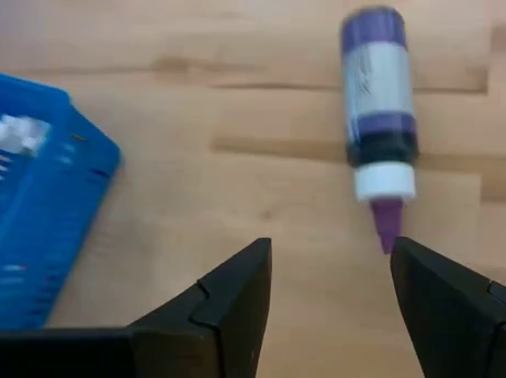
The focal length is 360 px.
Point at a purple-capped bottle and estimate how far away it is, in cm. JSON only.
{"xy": [381, 124], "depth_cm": 16.0}
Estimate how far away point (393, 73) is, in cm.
16.7
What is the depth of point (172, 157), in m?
0.230
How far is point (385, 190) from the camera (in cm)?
15.8
